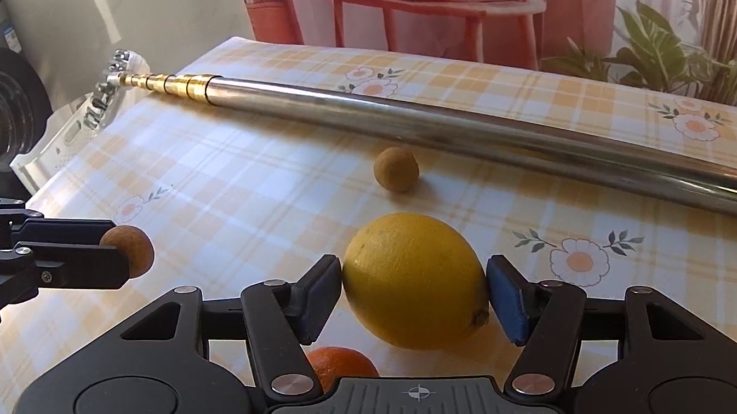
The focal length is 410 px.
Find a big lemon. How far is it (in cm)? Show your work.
Location: (412, 276)
Edge pixels: (352, 308), (475, 254)
Apparent size = √((475 − 352)² + (308 − 254)²) = 134 px
Actual size ≈ 4.5 cm
Depth = focal length × actual size ÷ apparent size = 410 × 4.5 ÷ 134 = 13.8 cm
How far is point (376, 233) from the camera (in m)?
0.138
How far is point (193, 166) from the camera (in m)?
0.304
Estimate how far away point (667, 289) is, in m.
0.169
